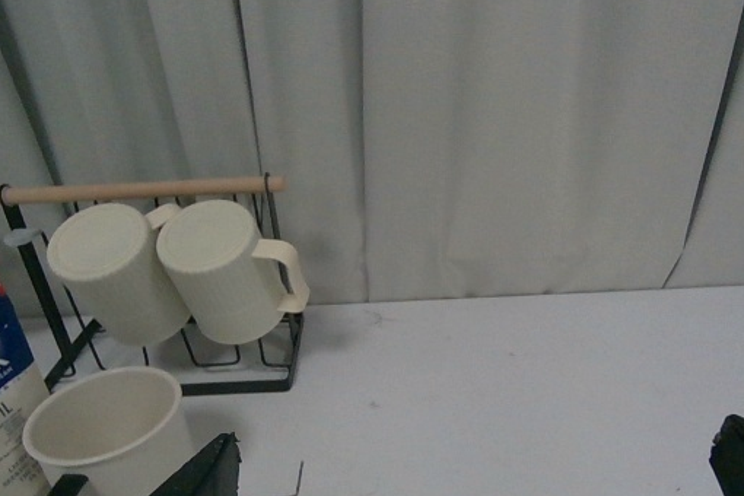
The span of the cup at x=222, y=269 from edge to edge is 9 cm.
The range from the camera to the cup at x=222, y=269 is 42 cm.
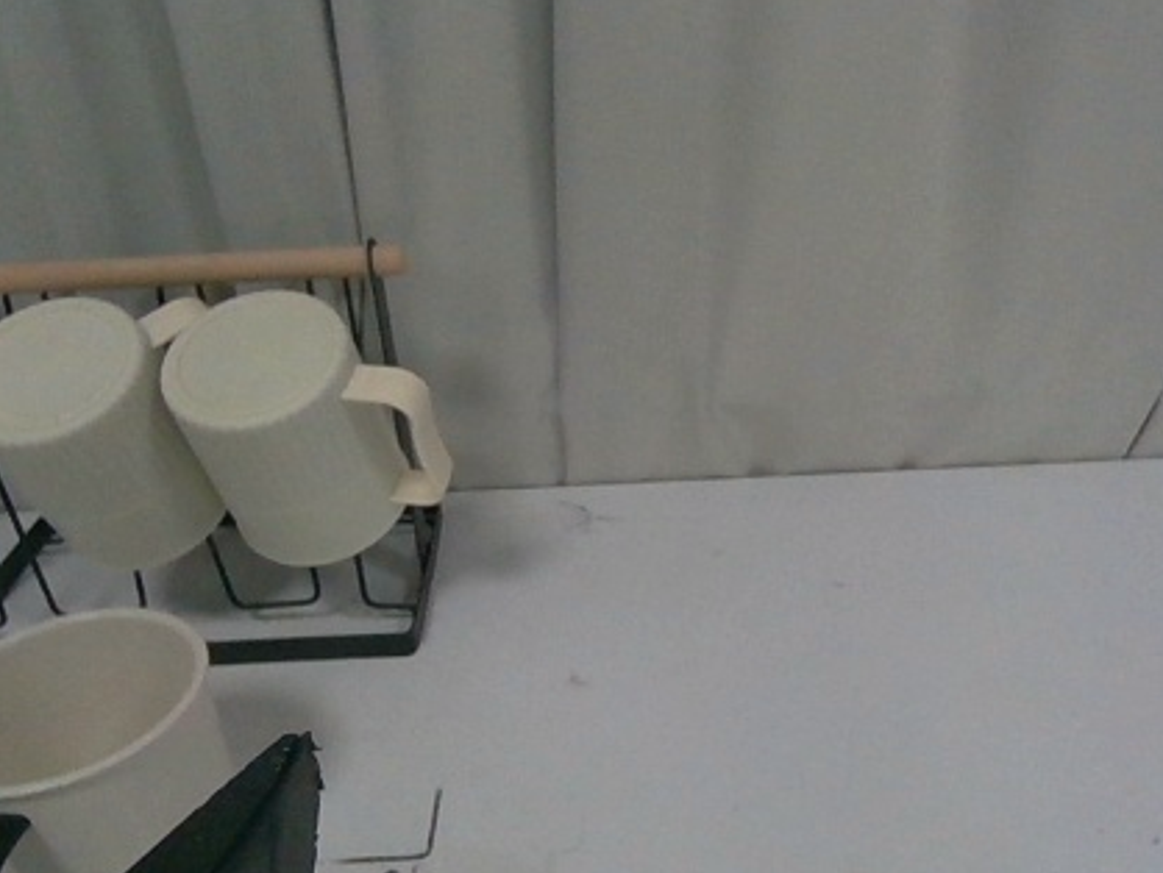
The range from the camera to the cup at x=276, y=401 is 42 cm.
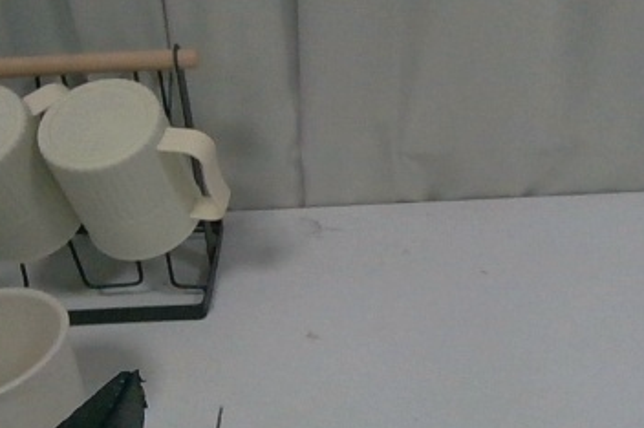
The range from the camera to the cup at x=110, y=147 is 42 cm.
